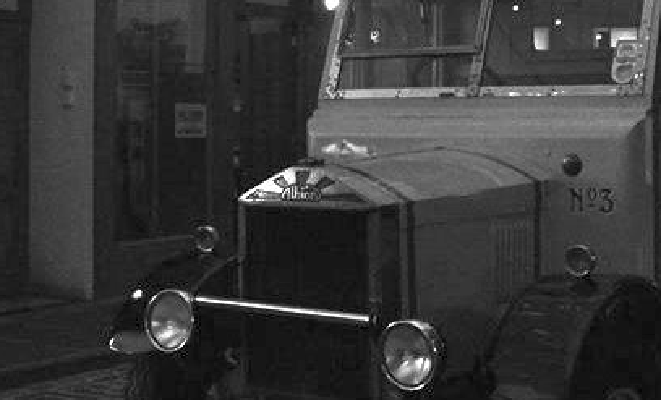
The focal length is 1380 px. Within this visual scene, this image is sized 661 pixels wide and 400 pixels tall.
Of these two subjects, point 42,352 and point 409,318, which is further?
point 42,352

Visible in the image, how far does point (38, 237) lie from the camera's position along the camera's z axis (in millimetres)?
12239

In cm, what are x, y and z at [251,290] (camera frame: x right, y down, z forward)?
(-28, 33, 501)

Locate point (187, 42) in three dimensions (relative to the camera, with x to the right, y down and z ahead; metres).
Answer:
(-1.37, -1.51, 13.22)

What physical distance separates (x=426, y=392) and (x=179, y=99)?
8973 mm

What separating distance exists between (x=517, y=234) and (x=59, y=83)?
754cm

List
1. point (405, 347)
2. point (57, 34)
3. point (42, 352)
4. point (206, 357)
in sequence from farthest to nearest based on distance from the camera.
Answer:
point (57, 34), point (42, 352), point (206, 357), point (405, 347)

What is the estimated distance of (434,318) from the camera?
4.83 meters

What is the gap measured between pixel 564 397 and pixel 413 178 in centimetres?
104

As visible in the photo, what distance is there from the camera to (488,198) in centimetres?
509

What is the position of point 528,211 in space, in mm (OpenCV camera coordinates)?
(777, 45, 5358)

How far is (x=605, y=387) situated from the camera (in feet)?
15.5

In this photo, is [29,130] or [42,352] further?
[29,130]

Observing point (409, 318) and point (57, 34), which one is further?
point (57, 34)

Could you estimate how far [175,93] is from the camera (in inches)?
516

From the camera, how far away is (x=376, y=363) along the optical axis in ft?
15.7

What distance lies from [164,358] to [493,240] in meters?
1.34

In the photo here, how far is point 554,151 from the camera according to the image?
18.2 ft

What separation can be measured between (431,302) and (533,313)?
1.22 ft

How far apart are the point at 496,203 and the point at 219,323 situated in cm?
116

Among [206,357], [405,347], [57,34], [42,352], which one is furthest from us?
[57,34]

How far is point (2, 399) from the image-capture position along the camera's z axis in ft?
28.0

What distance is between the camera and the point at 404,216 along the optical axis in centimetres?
469
